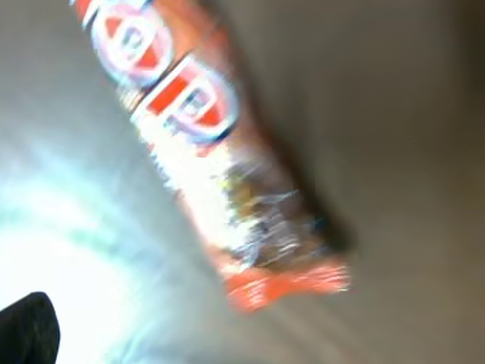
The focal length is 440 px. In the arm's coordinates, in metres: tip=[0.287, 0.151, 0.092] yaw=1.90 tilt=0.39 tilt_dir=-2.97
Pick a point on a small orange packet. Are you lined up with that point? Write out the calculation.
Small orange packet: pixel (158, 35)
Where the gripper would land: (255, 238)
Offset right in the image ≈ -0.037 m
Offset up in the image ≈ 0.079 m
Image right, in the arm's axes = (cos(yaw), sin(yaw)) = (cos(1.90), sin(1.90)) = (-0.323, 0.946)
Image up, in the arm's axes = (-sin(yaw), cos(yaw)) = (-0.946, -0.323)
Move = offset right * image right + offset up * image up = -0.037 * (-0.323, 0.946) + 0.079 * (-0.946, -0.323) = (-0.063, -0.061) m
Goal = tip + move = (0.287, 0.151) + (-0.063, -0.061) = (0.224, 0.090) m
Length of the move = sqrt((-0.063)^2 + (-0.061)^2) = 0.088 m
Lined up (within 0.02 m)? 0.088 >= 0.02, so no
